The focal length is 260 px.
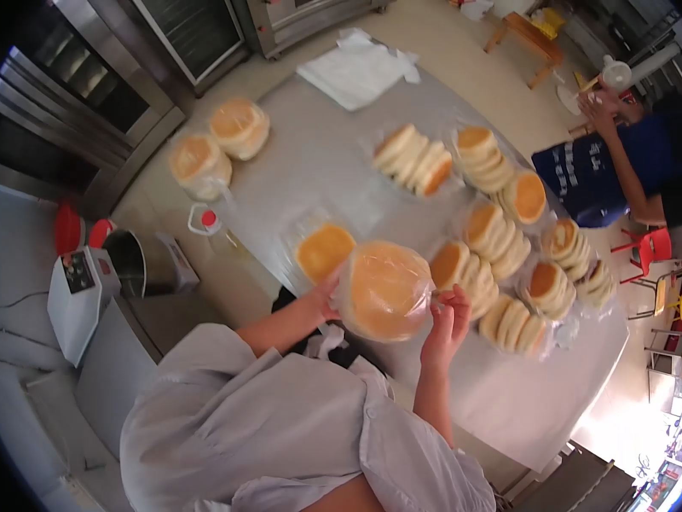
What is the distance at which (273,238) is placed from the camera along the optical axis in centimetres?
60.5

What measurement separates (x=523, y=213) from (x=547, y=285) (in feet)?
0.71

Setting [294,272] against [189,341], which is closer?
[189,341]

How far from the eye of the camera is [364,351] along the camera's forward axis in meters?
0.67

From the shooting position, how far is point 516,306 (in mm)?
574

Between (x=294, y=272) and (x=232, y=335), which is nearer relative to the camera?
(x=232, y=335)

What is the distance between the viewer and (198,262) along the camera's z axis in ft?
4.31

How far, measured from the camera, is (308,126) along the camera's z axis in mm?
632

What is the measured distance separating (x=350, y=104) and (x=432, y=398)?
72.8cm

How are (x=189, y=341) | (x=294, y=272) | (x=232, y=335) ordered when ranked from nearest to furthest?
(x=189, y=341)
(x=232, y=335)
(x=294, y=272)

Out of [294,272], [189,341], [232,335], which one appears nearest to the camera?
[189,341]

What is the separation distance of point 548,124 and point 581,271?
9.720 feet

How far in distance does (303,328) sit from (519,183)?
63.0cm

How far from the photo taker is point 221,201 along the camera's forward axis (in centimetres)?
62.2

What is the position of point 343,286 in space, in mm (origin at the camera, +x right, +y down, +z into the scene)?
(4, 47, 400)

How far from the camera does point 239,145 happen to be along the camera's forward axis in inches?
22.15

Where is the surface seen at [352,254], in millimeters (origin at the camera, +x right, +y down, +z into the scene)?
(18, -2, 390)

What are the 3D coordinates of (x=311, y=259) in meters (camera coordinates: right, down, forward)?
(-0.067, 0.009, 0.586)

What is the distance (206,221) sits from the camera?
0.92m

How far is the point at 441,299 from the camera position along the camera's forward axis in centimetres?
42.4

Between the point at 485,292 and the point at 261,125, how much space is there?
0.67 m

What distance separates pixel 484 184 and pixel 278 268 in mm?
576
